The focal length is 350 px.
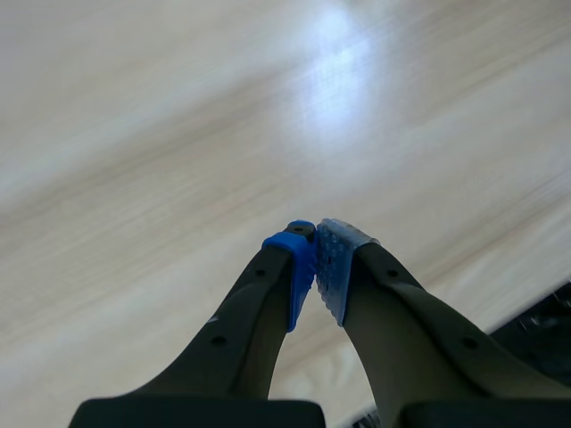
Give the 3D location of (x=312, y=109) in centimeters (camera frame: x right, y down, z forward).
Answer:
(1.5, -7.0, 21.7)

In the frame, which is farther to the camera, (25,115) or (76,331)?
(25,115)

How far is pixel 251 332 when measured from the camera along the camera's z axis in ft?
0.223

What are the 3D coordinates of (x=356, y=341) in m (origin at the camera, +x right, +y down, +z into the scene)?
(0.020, 0.035, 0.101)

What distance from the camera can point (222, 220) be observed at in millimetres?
204

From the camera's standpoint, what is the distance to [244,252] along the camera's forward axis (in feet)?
0.659

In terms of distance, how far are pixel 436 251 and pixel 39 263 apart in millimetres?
227

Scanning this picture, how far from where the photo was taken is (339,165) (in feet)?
0.691

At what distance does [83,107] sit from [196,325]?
151mm

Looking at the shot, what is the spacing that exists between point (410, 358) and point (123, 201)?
184 mm

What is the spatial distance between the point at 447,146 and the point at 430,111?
2.5 cm

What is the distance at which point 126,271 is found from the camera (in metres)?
0.198

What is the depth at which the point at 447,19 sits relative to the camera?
0.230 meters

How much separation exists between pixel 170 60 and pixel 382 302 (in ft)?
0.682

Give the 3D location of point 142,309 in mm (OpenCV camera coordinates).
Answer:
(-81, 49, 194)

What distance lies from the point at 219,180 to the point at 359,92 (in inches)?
4.04

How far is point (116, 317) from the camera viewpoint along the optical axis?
0.634ft

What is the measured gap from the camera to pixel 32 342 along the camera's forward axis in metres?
0.190

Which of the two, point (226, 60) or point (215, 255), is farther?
point (226, 60)

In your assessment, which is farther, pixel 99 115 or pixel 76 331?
pixel 99 115

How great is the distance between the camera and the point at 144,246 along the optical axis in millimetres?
200
